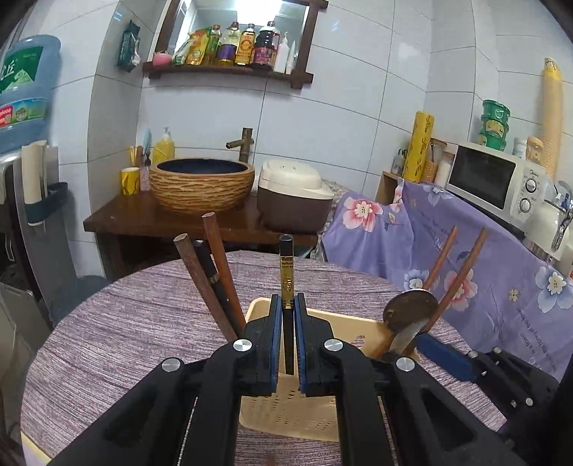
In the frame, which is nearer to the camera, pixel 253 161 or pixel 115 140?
pixel 115 140

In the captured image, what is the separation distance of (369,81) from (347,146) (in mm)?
387

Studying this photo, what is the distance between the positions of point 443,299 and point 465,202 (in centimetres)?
79.1

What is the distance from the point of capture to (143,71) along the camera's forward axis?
711 millimetres

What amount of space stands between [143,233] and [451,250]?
1.036 meters

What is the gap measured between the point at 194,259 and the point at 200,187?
0.574m

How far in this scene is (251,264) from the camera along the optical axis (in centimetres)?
50.5

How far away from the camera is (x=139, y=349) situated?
250 millimetres

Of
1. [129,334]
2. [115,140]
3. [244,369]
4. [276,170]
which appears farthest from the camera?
[115,140]

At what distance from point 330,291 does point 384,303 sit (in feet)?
0.396

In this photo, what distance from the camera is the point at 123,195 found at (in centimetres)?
78.1

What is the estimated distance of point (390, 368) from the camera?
0.063m

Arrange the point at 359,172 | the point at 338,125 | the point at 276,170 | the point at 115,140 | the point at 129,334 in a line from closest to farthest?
1. the point at 129,334
2. the point at 276,170
3. the point at 115,140
4. the point at 338,125
5. the point at 359,172

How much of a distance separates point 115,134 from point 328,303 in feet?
3.122

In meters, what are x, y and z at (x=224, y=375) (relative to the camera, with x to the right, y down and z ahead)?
(-0.020, 0.045, 0.061)

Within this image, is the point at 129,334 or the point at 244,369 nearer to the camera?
the point at 244,369

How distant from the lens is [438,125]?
95.0 centimetres

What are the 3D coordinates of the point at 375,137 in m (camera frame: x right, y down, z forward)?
(0.467, -0.506, 1.086)

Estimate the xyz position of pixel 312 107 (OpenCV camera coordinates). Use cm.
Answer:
(11.9, -59.0, 97.5)

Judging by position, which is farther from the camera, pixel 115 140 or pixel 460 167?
pixel 460 167

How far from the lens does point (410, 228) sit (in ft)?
2.902

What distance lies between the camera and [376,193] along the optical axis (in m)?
1.230

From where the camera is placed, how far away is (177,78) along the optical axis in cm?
79.2
